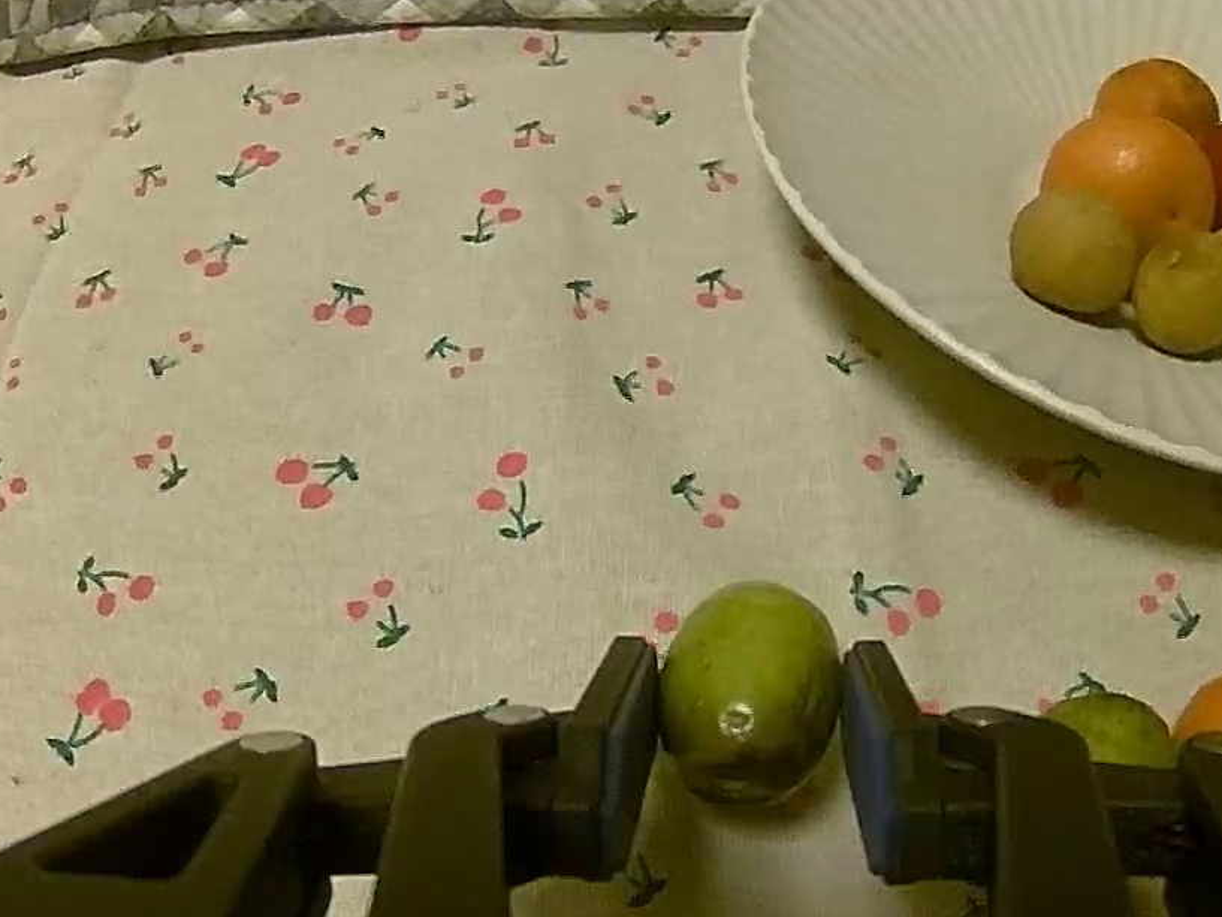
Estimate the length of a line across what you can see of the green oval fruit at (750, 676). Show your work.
True size: about 3.1 cm
Edge pixels: (750, 582), (750, 802)
Apparent size = 802 - 582 = 220 px
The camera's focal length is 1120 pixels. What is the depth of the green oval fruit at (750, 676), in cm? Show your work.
Depth = focal length * true size / apparent size = 1120 * 3.1 / 220 = 15.8 cm
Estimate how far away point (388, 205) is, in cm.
25.9
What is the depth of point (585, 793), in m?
0.105
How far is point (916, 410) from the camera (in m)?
0.233
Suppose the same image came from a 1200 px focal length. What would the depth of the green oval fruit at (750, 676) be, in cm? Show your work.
Depth = focal length * true size / apparent size = 1200 * 3.1 / 220 = 16.9 cm
